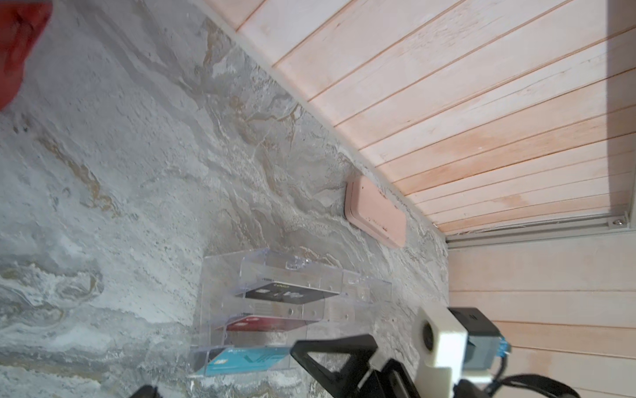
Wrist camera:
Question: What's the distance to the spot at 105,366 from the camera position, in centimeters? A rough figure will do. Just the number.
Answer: 20

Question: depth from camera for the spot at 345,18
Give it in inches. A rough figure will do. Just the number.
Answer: 14

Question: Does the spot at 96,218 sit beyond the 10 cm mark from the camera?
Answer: yes

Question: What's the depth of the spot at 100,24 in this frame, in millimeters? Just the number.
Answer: 255

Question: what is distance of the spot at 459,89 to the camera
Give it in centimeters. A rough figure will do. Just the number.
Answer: 45

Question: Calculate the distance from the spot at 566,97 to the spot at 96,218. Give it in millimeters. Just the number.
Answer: 586

